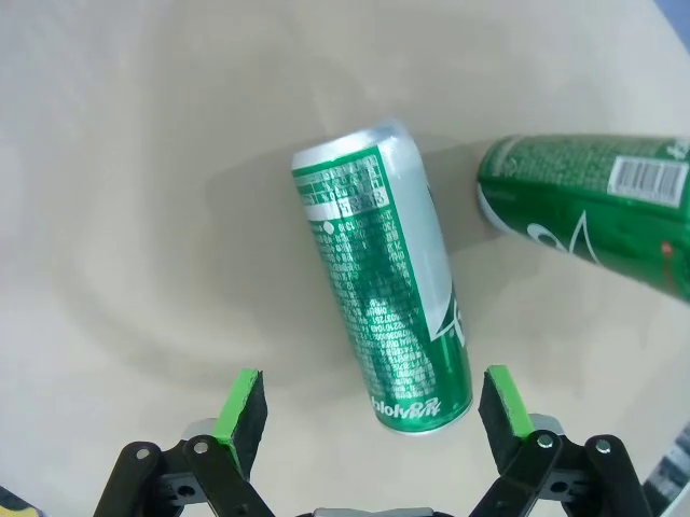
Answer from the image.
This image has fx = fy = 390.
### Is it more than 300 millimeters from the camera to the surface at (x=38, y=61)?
no

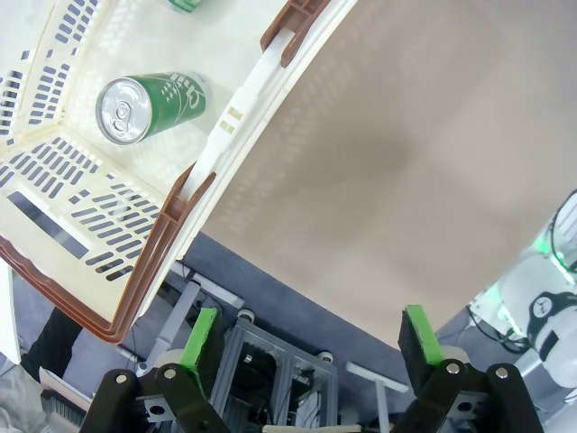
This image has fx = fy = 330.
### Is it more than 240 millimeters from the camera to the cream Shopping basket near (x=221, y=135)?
no

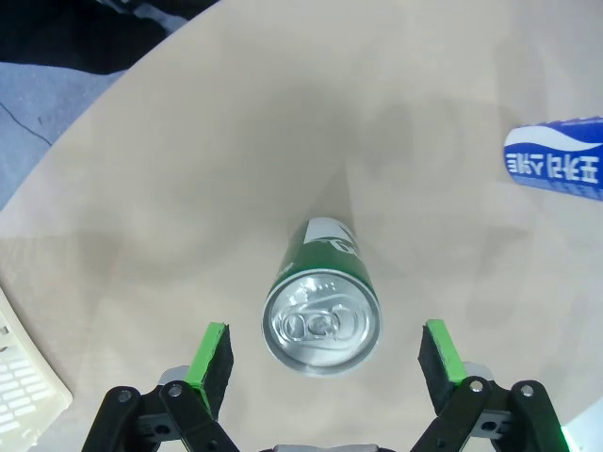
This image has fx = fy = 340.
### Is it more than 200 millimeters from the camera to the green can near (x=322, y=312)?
no

